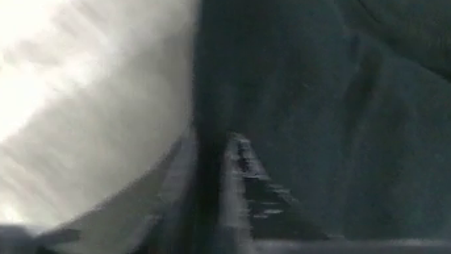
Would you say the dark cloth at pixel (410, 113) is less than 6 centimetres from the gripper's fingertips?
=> No.
